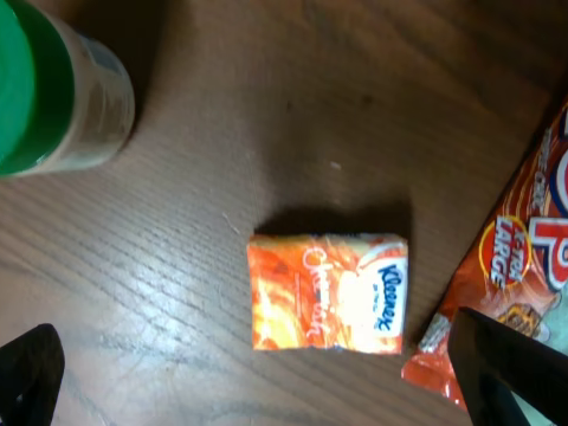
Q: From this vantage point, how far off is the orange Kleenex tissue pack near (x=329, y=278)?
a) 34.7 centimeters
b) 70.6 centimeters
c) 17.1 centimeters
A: c
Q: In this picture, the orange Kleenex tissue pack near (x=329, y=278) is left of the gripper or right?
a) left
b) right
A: b
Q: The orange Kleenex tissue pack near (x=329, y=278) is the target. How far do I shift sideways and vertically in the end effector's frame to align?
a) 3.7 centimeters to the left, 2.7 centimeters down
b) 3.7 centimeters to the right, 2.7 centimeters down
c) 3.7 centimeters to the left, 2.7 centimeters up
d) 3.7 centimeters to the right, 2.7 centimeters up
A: b
